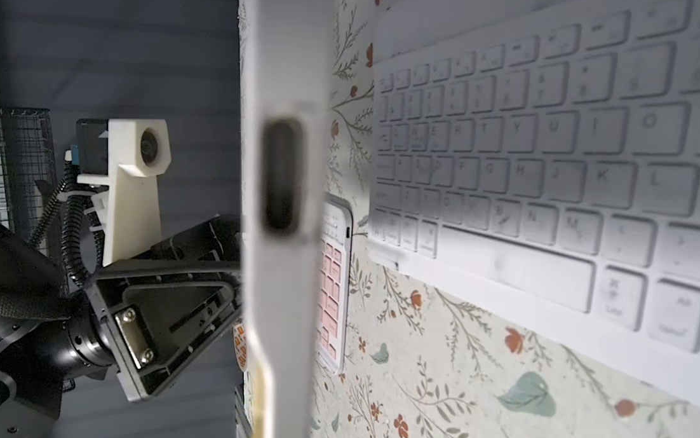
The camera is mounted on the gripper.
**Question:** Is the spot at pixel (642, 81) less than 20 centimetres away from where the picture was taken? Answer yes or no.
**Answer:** Yes

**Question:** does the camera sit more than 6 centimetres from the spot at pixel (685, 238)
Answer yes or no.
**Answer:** Yes

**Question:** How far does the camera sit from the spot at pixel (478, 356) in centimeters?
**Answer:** 24.4

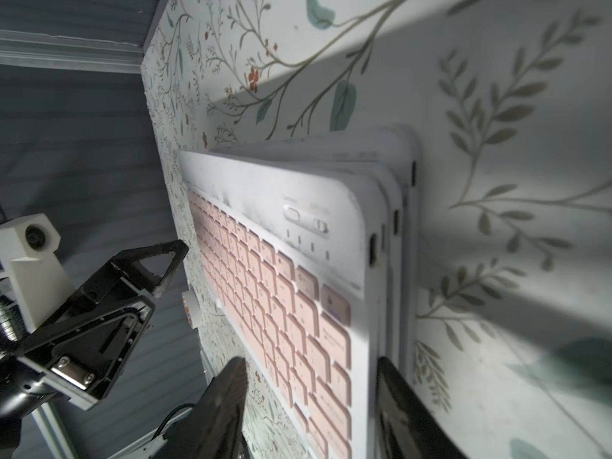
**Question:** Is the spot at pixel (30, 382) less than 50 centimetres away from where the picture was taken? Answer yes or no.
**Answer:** Yes

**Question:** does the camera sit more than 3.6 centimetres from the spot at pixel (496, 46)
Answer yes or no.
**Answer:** Yes

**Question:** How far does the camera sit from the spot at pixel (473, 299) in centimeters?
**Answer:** 8.8

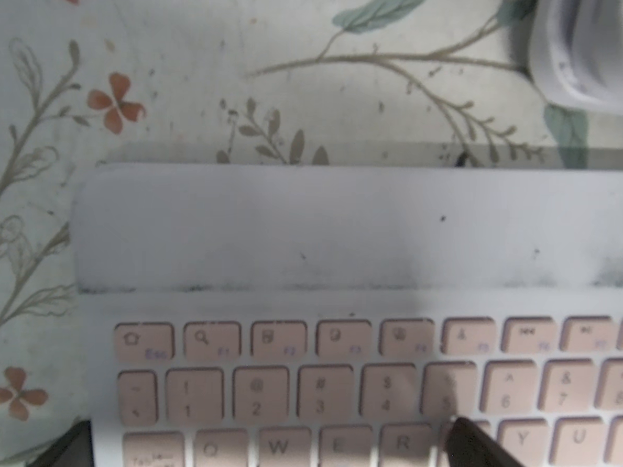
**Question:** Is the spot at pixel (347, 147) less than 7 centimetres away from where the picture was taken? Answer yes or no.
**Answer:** No

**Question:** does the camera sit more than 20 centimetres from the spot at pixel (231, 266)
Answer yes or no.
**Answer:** No

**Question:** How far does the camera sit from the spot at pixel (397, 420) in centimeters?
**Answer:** 10.3

